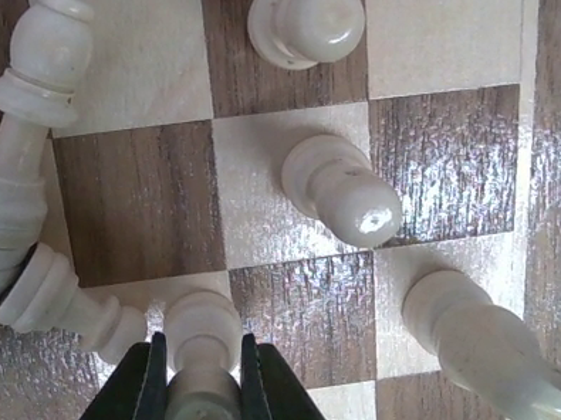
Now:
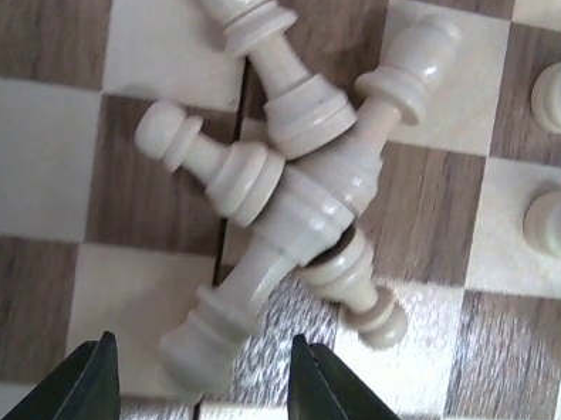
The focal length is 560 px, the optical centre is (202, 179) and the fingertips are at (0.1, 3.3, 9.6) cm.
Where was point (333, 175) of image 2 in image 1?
out of view
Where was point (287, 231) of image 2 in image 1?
out of view
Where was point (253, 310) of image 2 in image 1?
out of view
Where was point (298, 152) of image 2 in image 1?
out of view
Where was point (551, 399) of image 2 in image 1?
[370, 355]
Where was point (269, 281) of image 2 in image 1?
out of view
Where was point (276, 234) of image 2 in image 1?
out of view
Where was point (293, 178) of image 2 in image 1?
out of view
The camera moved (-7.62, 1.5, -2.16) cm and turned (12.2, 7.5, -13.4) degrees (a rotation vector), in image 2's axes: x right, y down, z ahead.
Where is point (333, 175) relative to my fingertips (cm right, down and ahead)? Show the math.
In image 1: out of view, so can't triangulate
Depth ≈ 10.3 cm
Right of the camera = (x − centre x) × depth ÷ focal length = (333 − 202) × 10.3 ÷ 560 = 2.4 cm
Down from the camera = (y − centre y) × depth ÷ focal length = (175 − 179) × 10.3 ÷ 560 = -0.1 cm
Offset = (right, down, depth) − fingertips = (2.4, -0.1, 10.3) − (0.1, 3.3, 9.6) = (2.3, -3.4, 0.7) cm
Between the fingers? no
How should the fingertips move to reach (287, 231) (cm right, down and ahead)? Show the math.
In image 1: out of view, so can't triangulate
Depth ≈ 10.3 cm
Right of the camera = (x − centre x) × depth ÷ focal length = (287 − 202) × 10.3 ÷ 560 = 1.6 cm
Down from the camera = (y − centre y) × depth ÷ focal length = (231 − 179) × 10.3 ÷ 560 = 1.0 cm
Offset = (right, down, depth) − fingertips = (1.6, 1.0, 10.3) − (0.1, 3.3, 9.6) = (1.5, -2.3, 0.7) cm
Between the fingers? no
